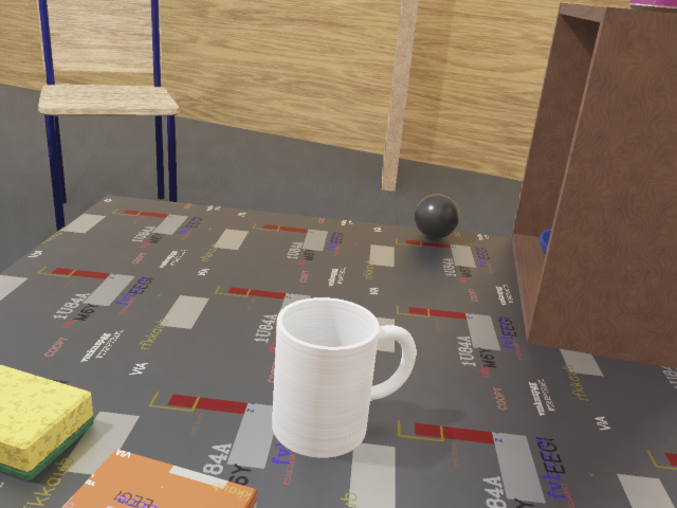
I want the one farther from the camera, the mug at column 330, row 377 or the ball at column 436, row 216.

The ball.

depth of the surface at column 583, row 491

40.8 centimetres.

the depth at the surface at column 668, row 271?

52.6 centimetres.

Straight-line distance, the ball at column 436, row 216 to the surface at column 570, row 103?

20.6 centimetres.

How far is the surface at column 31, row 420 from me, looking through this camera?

38.6 centimetres.

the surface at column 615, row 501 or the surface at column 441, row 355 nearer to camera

The surface at column 615, row 501.

